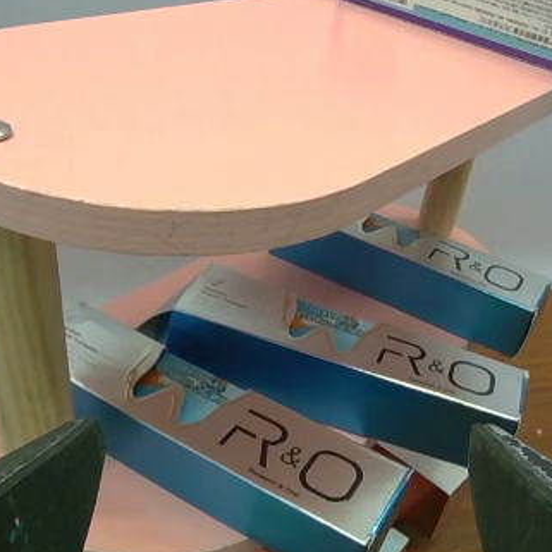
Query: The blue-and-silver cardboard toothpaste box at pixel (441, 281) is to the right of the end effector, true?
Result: yes
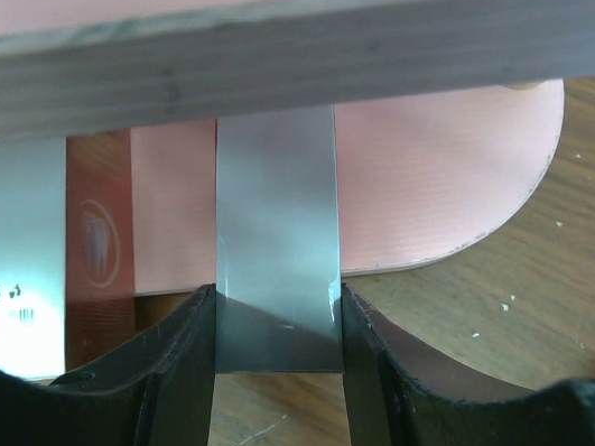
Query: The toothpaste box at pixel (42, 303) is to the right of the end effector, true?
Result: no
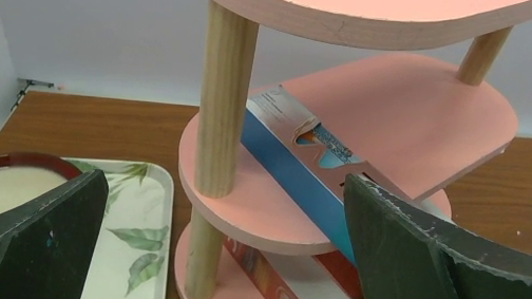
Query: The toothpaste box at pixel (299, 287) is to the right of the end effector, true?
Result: yes
